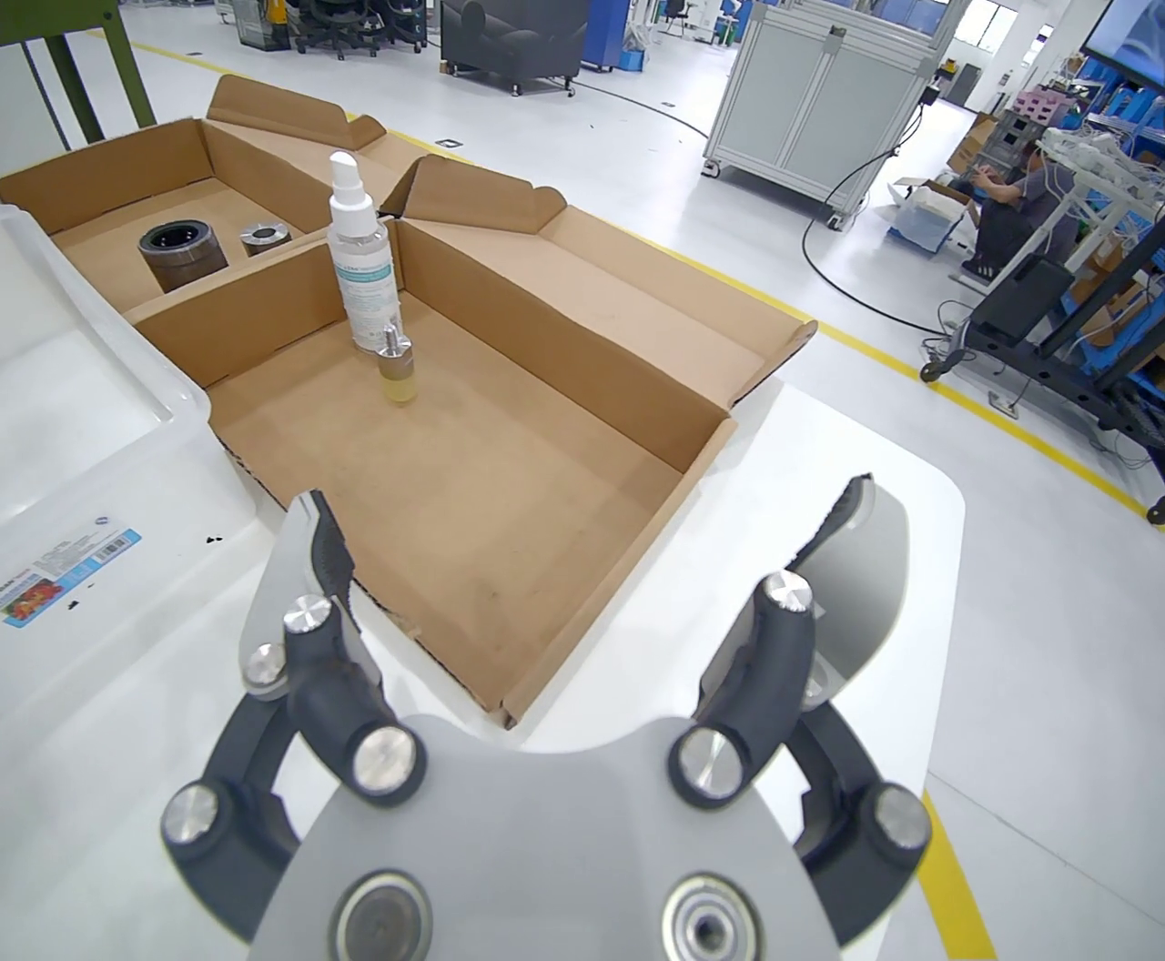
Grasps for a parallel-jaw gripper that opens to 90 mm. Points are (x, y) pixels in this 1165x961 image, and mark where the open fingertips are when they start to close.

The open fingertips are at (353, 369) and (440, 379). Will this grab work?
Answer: Yes

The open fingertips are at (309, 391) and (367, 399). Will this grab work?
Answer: No

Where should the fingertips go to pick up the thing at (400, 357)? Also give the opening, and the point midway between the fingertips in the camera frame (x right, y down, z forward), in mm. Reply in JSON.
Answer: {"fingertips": [[366, 374], [429, 366]], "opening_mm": 45, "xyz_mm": [-129, -70, 325]}

